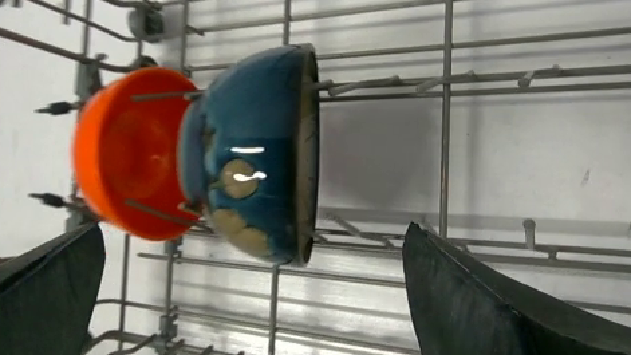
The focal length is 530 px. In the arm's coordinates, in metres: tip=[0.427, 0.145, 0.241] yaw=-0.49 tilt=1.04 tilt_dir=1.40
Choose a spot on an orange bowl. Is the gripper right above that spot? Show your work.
Orange bowl: at (117, 158)
Spot straight below the gripper: (426, 228)
Gap right in the picture ≈ -0.163 m
Gap up in the picture ≈ 0.044 m
Picture right, in the arm's axes = (cos(yaw), sin(yaw)) = (cos(-0.49), sin(-0.49)) = (0.882, -0.471)
Picture up, in the arm's axes = (-sin(yaw), cos(yaw)) = (0.471, 0.882)
Move = gap right × picture right + gap up × picture up = -0.163 × (0.882, -0.471) + 0.044 × (0.471, 0.882) = (-0.123, 0.116) m
New position = tip + move = (0.427, 0.145) + (-0.123, 0.116) = (0.304, 0.261) m
Length of the move = √((-0.123)² + 0.116²) = 0.169 m
Lined up (within 0.02 m)? 0.169 ≥ 0.02, so no
